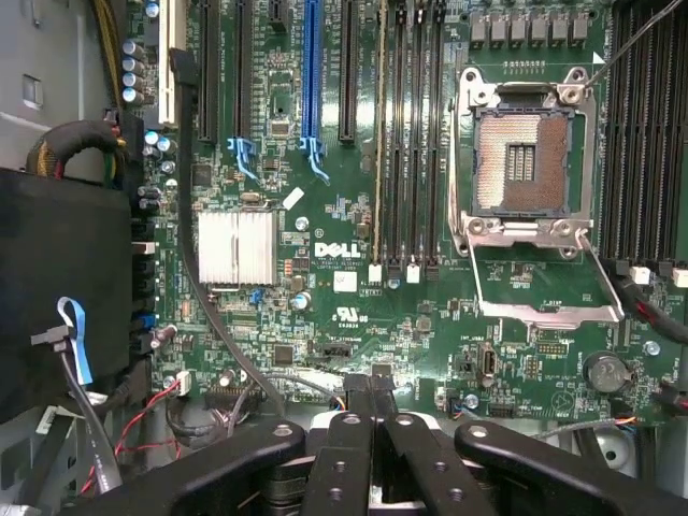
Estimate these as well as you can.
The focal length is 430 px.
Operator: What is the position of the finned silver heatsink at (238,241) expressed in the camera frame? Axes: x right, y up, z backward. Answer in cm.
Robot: (-6.0, 1.3, -24.4)
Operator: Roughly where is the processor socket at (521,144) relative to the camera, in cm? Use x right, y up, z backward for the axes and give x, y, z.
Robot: (9.7, 6.5, -22.9)
